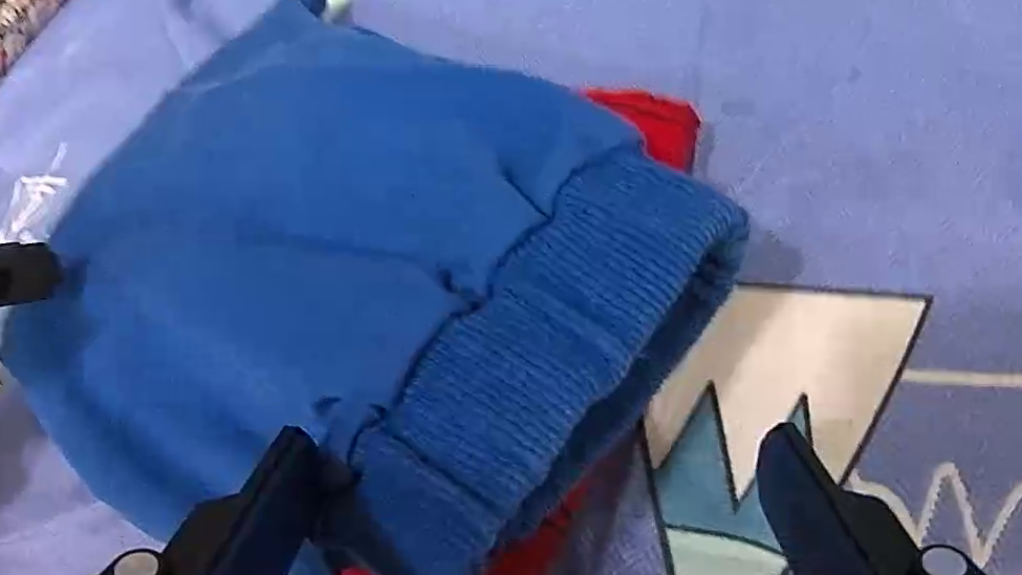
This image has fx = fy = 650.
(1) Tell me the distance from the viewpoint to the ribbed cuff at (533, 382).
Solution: ~115mm
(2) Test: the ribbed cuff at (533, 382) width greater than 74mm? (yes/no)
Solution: no
